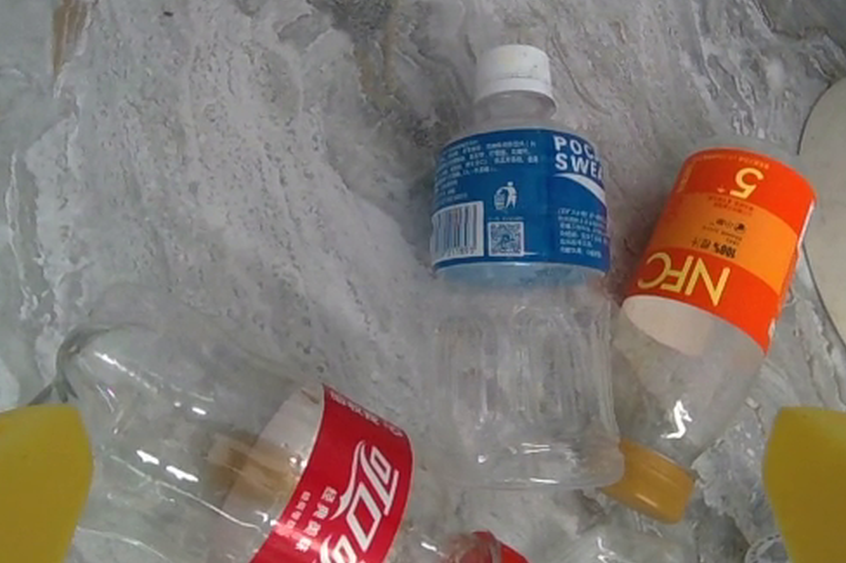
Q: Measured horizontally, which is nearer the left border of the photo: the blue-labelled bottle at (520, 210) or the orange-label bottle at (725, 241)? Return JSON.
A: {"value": "the blue-labelled bottle"}
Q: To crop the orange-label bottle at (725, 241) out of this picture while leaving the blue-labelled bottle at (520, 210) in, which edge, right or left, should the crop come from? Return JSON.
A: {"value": "right"}
